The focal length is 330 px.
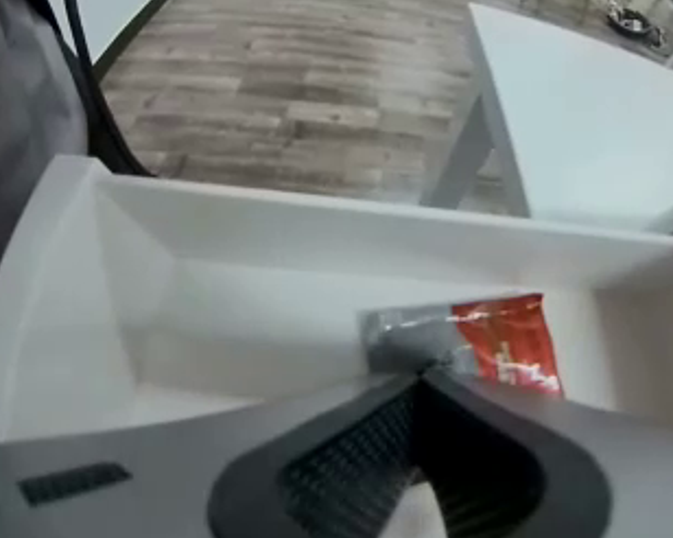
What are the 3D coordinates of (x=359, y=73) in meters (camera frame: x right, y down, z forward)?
(0.064, -0.798, 1.213)

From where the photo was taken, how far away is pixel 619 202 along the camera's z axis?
0.16 metres

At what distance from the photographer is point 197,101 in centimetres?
115.1

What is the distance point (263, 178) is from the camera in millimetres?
1045

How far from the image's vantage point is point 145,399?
11.3 centimetres

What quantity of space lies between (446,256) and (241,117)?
1.21m

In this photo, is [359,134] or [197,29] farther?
[197,29]

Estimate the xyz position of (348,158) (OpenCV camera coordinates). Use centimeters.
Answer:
(3.1, -36.7, 107.3)

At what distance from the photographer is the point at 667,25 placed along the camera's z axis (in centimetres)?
168.6

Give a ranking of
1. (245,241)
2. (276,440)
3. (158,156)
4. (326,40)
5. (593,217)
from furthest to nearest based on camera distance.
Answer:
1. (326,40)
2. (158,156)
3. (593,217)
4. (245,241)
5. (276,440)

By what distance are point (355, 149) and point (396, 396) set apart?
1078 mm

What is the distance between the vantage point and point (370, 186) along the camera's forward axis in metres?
1.04

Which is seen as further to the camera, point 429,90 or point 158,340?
point 429,90

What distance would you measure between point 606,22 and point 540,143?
2.95 metres

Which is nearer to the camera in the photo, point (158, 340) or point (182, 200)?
point (182, 200)

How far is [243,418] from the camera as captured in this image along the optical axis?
0.08 metres

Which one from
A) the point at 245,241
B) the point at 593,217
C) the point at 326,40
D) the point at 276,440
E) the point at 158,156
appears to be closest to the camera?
the point at 276,440

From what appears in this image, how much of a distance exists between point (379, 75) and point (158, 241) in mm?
1367

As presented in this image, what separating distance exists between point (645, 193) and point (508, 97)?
123 mm

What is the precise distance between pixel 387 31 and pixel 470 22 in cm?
142.9

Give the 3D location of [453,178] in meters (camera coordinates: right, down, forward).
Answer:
(0.155, -0.121, 0.412)

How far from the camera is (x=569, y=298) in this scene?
11.2cm

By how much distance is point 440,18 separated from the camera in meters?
1.39
